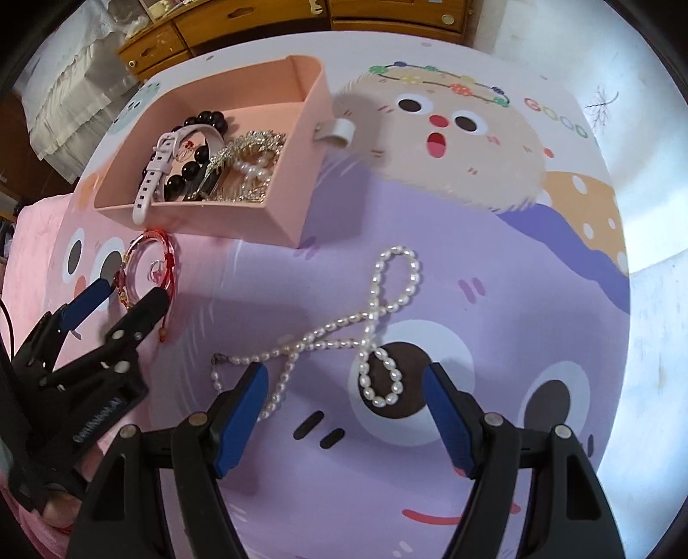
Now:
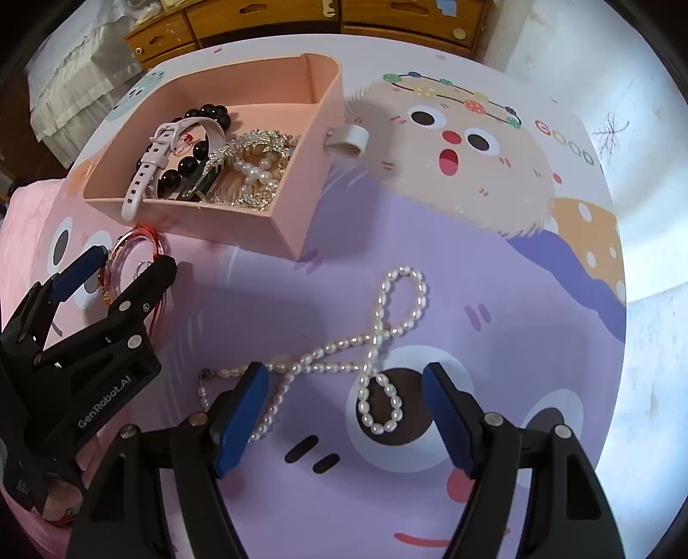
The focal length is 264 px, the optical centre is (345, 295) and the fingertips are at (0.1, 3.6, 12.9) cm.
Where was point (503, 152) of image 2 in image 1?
[491, 131]
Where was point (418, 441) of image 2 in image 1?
[419, 414]
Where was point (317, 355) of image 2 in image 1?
[318, 333]
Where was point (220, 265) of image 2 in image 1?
[227, 258]
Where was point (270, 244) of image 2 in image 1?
[270, 235]
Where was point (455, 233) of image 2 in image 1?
[445, 212]
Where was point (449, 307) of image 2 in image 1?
[443, 281]
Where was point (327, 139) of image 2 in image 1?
[315, 134]
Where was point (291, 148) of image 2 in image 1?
[283, 145]
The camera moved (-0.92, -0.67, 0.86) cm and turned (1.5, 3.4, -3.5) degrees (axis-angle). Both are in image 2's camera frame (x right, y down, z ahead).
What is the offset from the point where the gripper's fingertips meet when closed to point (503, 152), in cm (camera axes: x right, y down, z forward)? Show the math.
Same point in image 1: (491, 131)
Lens distortion: large, but it mostly cancels out here
Corrected for the turn = (491, 131) rotated by (-1.5, -3.4, 3.5) degrees = (478, 154)
Disparity in x = 478 − 503 = -25 px
Pixels from centre = 478 − 345 = 133 px
Depth = (focal length × move right − pixels from centre × move ahead) ÷ disparity = (264 × (-0.92) − 133 × 0.86) ÷ (-25) = (-242.88 − 114.38) ÷ (-25) = -357.26 ÷ (-25) = 14.3 cm
Right of the camera ≈ 11.3 cm
Down from the camera ≈ -10.3 cm
From the fingertips = (right, down, depth) − fingertips = (11.3, -10.3, 14.3) − (0.1, 3.6, 12.9) = (11.2, -13.9, 1.4) cm
Is that point where the fingertips would close? no
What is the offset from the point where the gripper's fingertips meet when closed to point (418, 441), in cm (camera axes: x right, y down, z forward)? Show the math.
Same point in image 1: (419, 414)
Lens distortion: too large to triangulate
Depth ≈ 11.5 cm
Right of the camera ≈ 3.7 cm
Down from the camera ≈ 7.4 cm
From the fingertips = (right, down, depth) − fingertips = (3.7, 7.4, 11.5) − (0.1, 3.6, 12.9) = (3.6, 3.8, -1.4) cm
Is that point where the fingertips would close? no
